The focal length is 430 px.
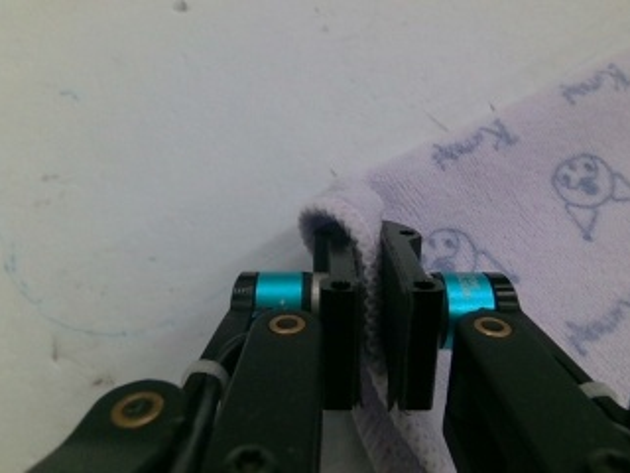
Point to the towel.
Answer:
[343, 211]

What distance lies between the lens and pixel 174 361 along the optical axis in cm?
10.6

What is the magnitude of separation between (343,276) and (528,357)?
0.034 metres

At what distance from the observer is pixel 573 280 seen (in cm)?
9.8

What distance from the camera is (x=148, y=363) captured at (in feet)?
0.345

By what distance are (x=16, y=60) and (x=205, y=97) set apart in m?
0.072

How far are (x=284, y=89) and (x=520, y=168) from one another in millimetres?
83

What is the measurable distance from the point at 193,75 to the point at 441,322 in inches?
4.89

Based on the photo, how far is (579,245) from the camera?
0.102m

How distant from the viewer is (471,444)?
0.222 feet

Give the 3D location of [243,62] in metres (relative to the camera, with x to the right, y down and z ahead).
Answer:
(-0.026, -0.064, 0.157)

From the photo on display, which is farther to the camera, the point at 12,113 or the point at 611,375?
the point at 12,113

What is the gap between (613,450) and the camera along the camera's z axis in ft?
0.151

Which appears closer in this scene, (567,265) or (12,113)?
(567,265)

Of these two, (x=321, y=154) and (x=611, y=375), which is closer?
(x=611, y=375)

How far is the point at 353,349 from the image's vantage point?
0.078m

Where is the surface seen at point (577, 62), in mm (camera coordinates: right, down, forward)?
(102, -68, 164)

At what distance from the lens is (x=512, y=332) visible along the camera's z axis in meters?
0.068
